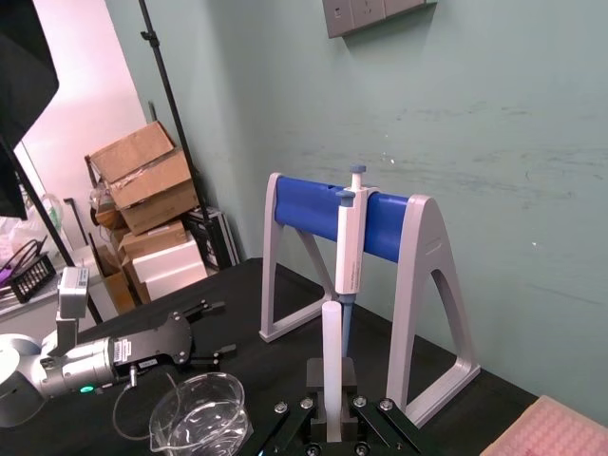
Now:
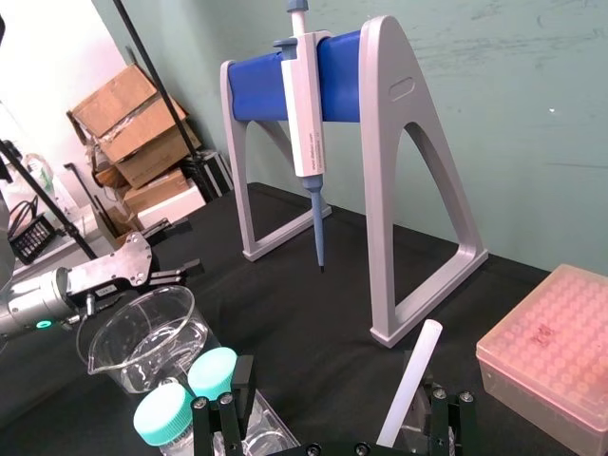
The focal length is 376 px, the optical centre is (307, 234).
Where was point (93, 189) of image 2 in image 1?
[89, 226]
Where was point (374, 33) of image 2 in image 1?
[419, 208]
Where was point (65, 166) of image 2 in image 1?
[64, 200]
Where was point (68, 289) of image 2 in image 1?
[116, 359]
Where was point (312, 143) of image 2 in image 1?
[353, 269]
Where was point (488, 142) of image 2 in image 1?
[479, 257]
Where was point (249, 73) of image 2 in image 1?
[298, 191]
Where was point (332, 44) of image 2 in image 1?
[381, 200]
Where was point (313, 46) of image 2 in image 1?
[366, 198]
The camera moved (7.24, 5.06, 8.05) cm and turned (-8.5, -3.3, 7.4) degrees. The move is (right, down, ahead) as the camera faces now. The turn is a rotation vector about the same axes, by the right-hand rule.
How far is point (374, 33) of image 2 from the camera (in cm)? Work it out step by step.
Match in image 1: (419, 208)
Lens distortion: small
Corrected for the turn = (419, 208) rotated by (8.5, 3.3, -7.4) degrees = (438, 134)
Parallax in y = 134 − 33 = 101 px
Pixels from centre = 134 − 234 = -100 px
Depth = (focal length × move down − pixels from centre × move ahead) ÷ parallax = (376 × 5.06 − (-100) × 8.05) ÷ 101 = (1902.56 − (-805)) ÷ 101 = 2707.56 ÷ 101 = 26.8 cm
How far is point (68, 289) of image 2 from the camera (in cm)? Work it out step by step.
Match in image 1: (116, 359)
Lens distortion: small
Corrected for the turn = (116, 359) rotated by (8.5, 3.3, -7.4) degrees = (162, 318)
Parallax in x = 162 − 68 = 94 px
Pixels from centre = 162 − 307 = -145 px
Depth = (focal length × move right − pixels from centre × move ahead) ÷ parallax = (376 × 7.24 − (-145) × 8.05) ÷ 94 = (2722.24 − (-1167.25)) ÷ 94 = 3889.49 ÷ 94 = 41.4 cm
